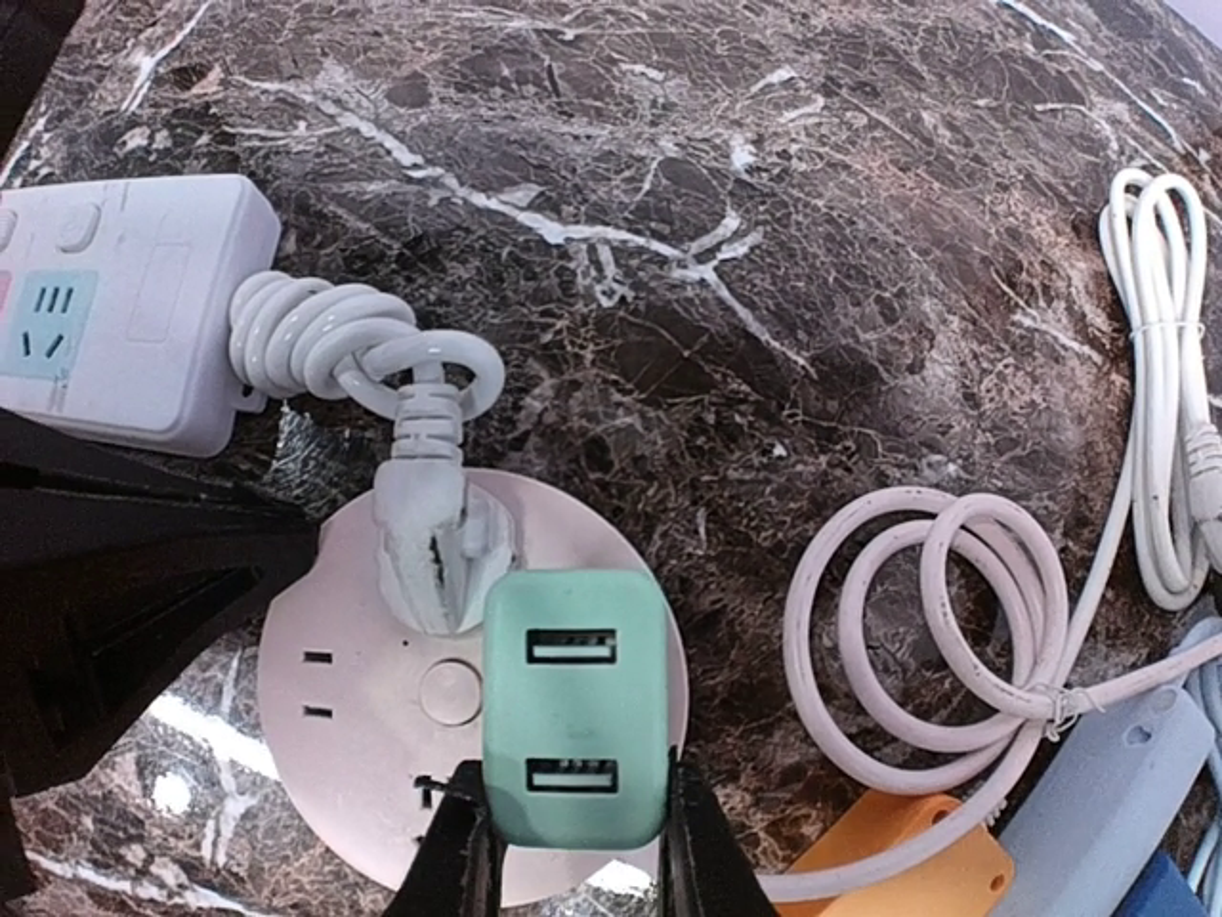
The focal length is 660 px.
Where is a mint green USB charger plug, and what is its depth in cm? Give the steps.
Pixel: (575, 639)
Edges: (485, 709), (667, 709)
Apparent size = 667 − 485 = 182 px
Actual size ≈ 2.4 cm
Depth = focal length × actual size / apparent size = 660 × 2.4 / 182 = 8.7 cm
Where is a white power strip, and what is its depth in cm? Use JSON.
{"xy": [121, 272], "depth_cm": 14.5}
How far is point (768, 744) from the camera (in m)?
0.17
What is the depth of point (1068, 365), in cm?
19.6
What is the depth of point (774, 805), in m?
0.17
